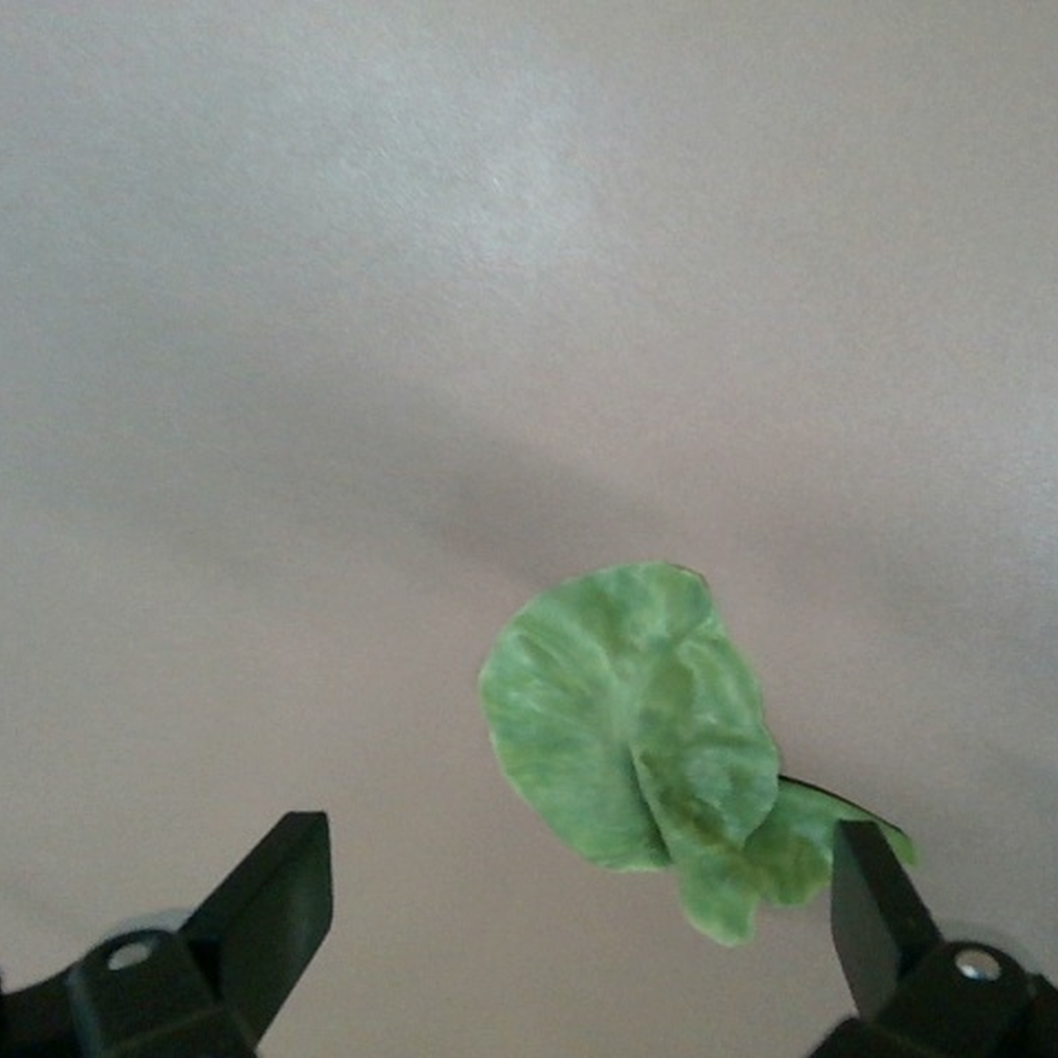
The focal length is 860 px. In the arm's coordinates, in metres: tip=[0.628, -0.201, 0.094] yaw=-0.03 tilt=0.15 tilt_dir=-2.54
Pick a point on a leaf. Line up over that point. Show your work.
Leaf: pixel (622, 704)
Going straight down, the gripper lands at: (642, 686)
Error right in the picture ≈ -0.006 m
Error up in the picture ≈ -0.006 m
Picture right, in the arm's axes = (cos(yaw), sin(yaw)) = (cos(-0.03), sin(-0.03)) = (1.000, -0.030)
Picture up, in the arm's axes = (-sin(yaw), cos(yaw)) = (0.030, 1.000)
Move = error right × picture right + error up × picture up = -0.006 × (1.000, -0.030) + (-0.006) × (0.030, 1.000) = (-0.006, -0.006) m
Goal = tip + move = (0.628, -0.201) + (-0.006, -0.006) = (0.622, -0.207) m
Distance to move = √((-0.006)² + (-0.006)²) = 0.008 m
Lined up already (within 0.02 m)? 0.008 < 0.02, so yes
